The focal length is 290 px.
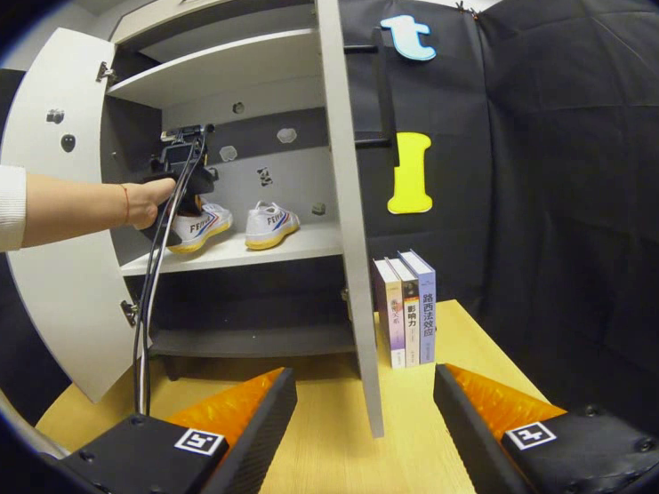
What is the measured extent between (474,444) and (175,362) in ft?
2.389

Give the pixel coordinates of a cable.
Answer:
(145,309)

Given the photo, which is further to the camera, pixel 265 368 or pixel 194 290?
pixel 194 290

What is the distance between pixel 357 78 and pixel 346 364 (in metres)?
0.946

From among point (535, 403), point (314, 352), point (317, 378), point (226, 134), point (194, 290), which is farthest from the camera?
point (194, 290)

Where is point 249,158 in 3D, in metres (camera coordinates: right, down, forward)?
(-0.209, -0.254, 0.679)

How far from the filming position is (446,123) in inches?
32.82

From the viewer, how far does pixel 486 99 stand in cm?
82.1

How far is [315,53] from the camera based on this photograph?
46.1cm

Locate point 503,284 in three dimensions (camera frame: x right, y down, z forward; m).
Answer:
(0.635, 0.160, 0.898)

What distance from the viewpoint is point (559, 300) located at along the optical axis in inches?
24.91

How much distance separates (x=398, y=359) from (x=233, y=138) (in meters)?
0.718

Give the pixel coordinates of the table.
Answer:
(357, 469)

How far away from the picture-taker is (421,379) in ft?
1.621

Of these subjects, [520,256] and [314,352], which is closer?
[314,352]

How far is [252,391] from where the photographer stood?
0.378ft

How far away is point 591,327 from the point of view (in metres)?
0.501

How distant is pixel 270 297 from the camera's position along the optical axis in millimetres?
736

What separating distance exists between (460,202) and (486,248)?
0.789 ft
